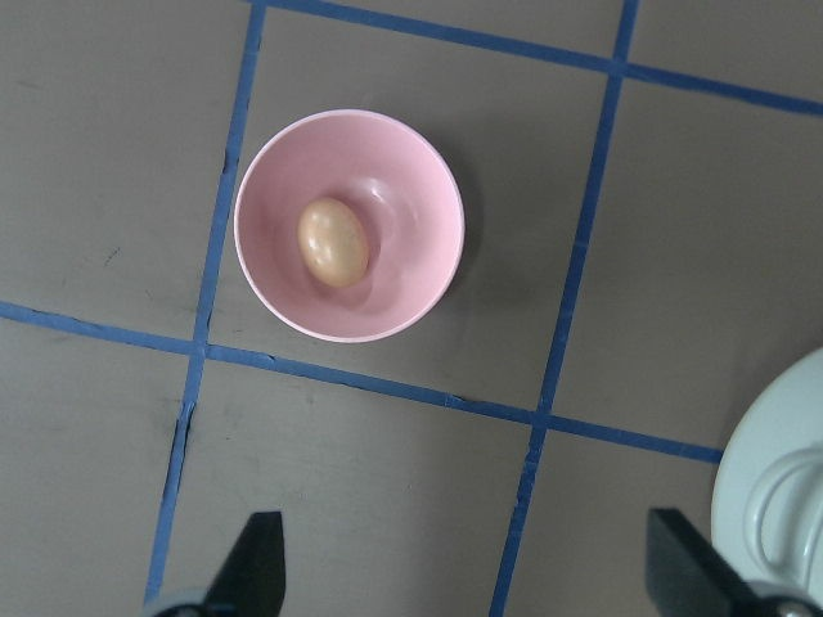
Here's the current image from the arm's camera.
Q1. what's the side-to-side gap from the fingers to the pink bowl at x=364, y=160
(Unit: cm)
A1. Something like 4.5 centimeters left.

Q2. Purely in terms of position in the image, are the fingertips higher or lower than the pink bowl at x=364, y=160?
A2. In the image, the fingertips appear lower than the pink bowl at x=364, y=160.

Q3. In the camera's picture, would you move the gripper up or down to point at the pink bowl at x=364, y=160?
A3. Needs to go up.

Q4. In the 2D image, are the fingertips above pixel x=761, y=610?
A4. Yes.

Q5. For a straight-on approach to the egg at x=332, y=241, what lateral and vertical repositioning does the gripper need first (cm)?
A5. Approximately 6.3 centimeters left and 7.8 centimeters up.

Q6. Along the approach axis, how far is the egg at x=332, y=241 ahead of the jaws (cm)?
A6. 21.6 centimeters.

